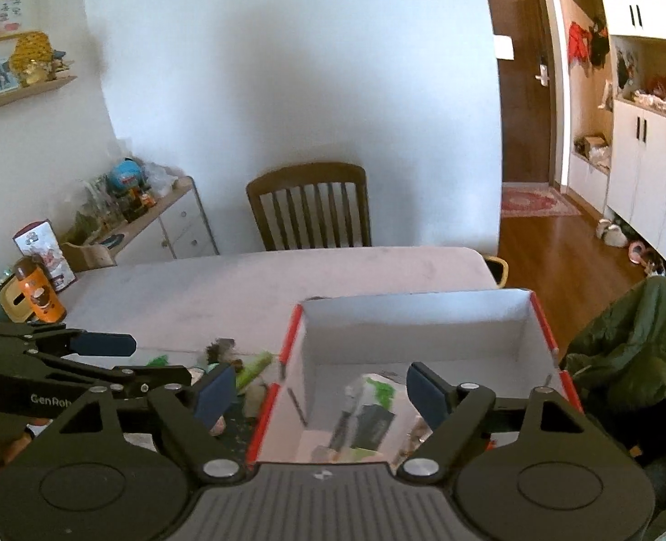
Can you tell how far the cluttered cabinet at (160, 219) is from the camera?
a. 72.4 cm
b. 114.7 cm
b
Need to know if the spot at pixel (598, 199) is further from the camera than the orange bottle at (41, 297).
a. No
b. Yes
b
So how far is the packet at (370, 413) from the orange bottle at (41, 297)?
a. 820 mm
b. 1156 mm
a
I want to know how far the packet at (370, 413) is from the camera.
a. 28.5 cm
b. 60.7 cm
a
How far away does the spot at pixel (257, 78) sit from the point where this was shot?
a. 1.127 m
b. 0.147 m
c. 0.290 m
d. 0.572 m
a
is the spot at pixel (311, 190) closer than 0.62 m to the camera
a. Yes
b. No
b
